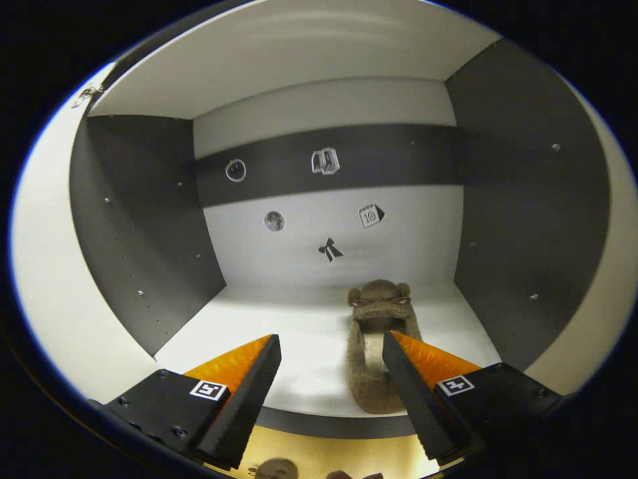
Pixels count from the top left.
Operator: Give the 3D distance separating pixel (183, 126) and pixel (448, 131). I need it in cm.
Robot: Around 50.5cm.
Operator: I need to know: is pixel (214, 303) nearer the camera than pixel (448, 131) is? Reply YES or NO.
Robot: NO.
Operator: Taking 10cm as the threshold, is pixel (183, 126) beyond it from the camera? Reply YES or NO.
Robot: YES.
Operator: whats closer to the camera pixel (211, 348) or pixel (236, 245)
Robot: Pixel (211, 348).
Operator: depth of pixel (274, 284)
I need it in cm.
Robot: Around 43.8cm.
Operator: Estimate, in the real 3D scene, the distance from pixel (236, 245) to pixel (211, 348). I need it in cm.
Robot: Around 24.1cm.
